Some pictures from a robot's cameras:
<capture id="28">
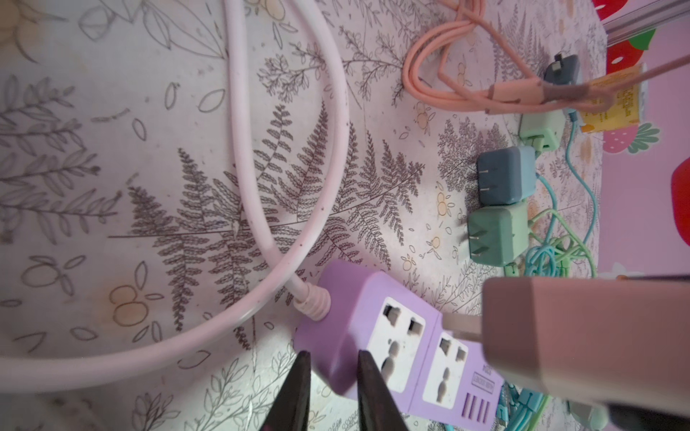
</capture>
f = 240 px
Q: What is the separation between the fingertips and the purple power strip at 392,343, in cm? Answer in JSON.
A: {"result_cm": 3.4}
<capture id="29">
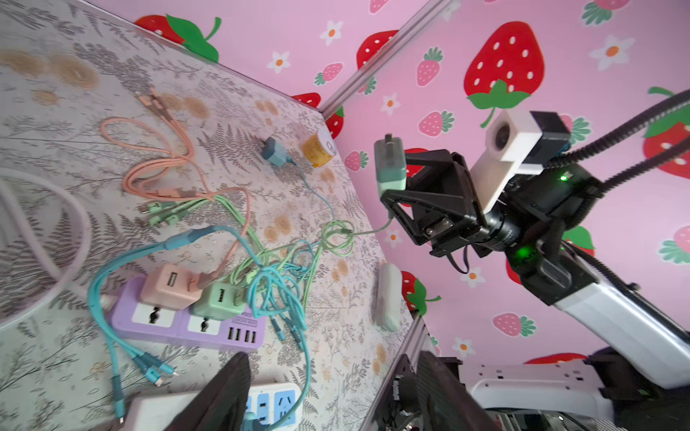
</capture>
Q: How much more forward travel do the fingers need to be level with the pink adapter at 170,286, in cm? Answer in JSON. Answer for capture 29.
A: {"result_cm": 11.2}
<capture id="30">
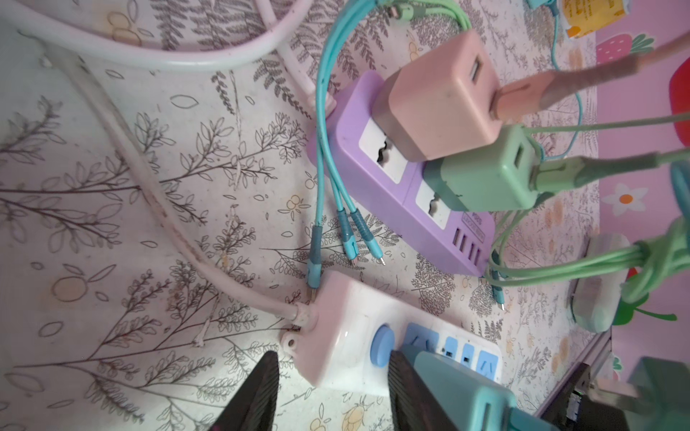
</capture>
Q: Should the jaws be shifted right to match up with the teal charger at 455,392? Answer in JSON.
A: {"result": true}
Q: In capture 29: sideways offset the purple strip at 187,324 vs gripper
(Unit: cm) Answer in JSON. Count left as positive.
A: {"left_cm": 15.5}
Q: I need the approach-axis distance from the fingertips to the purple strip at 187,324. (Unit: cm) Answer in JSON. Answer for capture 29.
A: {"result_cm": 12.7}
